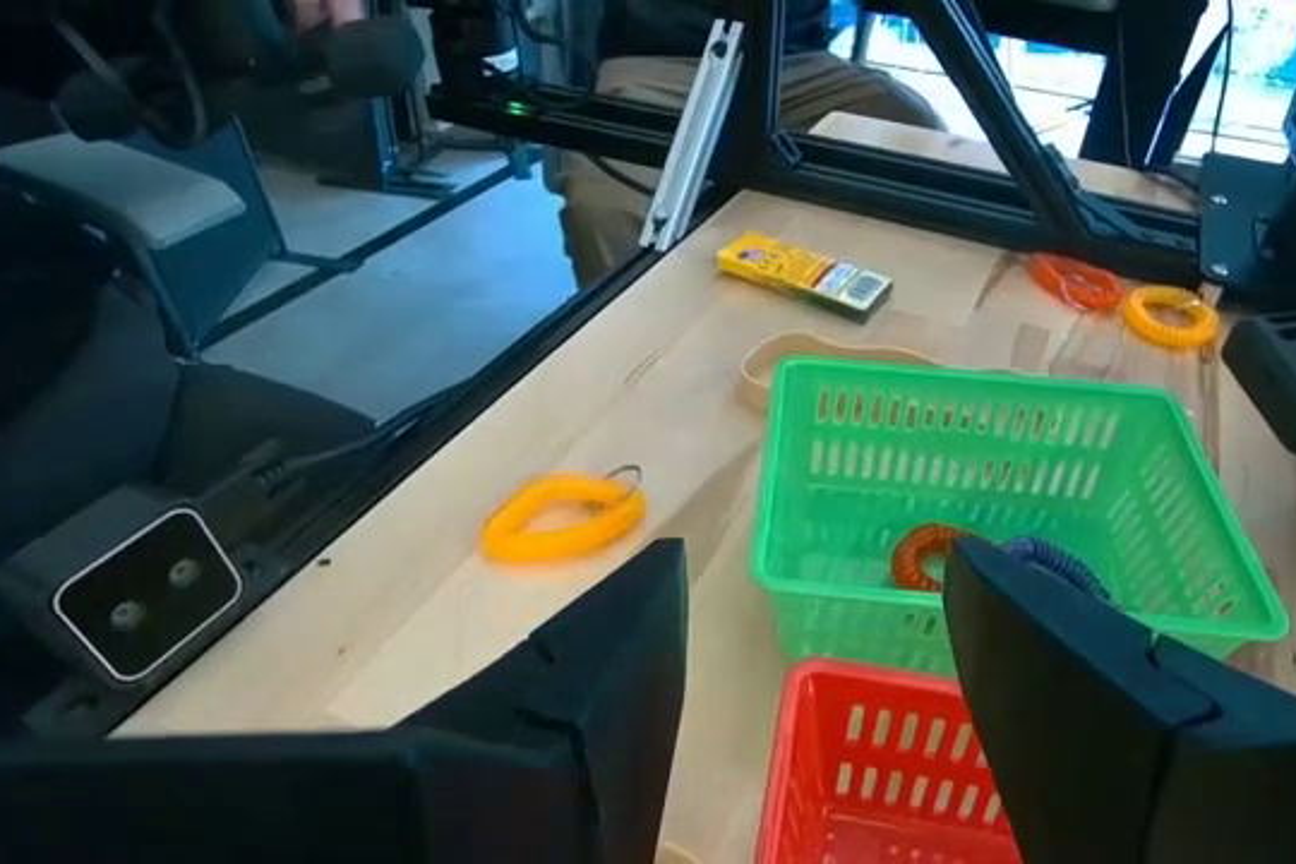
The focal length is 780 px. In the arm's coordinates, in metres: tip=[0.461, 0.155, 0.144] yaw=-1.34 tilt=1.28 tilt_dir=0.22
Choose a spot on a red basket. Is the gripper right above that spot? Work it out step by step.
Red basket: at (882, 795)
Where the gripper would land: below the image
Offset right in the image ≈ 0.027 m
Offset up in the image ≈ 0.037 m
Image right, in the arm's axes = (cos(yaw), sin(yaw)) = (cos(-1.34), sin(-1.34)) = (0.229, -0.973)
Image up, in the arm's axes = (-sin(yaw), cos(yaw)) = (0.973, 0.229)
Move = offset right × image right + offset up × image up = 0.027 × (0.229, -0.973) + 0.037 × (0.973, 0.229) = (0.042, -0.018) m
New position = tip + move = (0.461, 0.155) + (0.042, -0.018) = (0.503, 0.137) m
Distance to move = √(0.042² + (-0.018)²) = 0.046 m
Lined up (within 0.02 m)? 0.046 ≥ 0.02, so no
